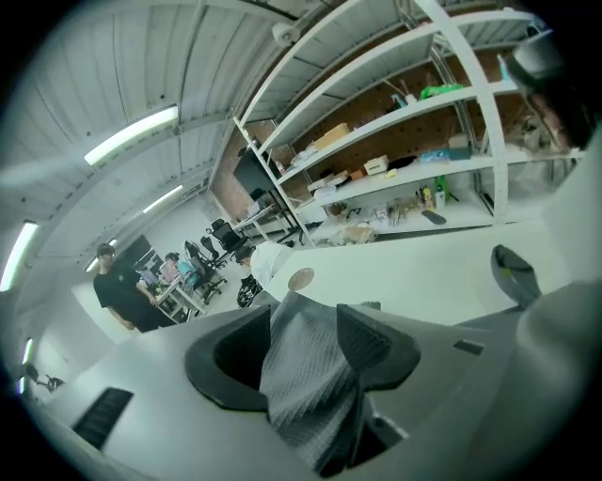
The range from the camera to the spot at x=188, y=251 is 8 ft.
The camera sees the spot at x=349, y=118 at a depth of 4 ft.
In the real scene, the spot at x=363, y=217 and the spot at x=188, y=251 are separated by 10 ft, point to point.
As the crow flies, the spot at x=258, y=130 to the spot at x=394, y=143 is 7 ft.
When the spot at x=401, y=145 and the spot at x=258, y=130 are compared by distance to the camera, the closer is the spot at x=401, y=145.
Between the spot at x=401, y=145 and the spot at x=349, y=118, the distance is 2 ft.
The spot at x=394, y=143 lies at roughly 4 ft from the camera.
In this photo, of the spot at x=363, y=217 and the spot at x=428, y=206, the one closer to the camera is the spot at x=428, y=206.
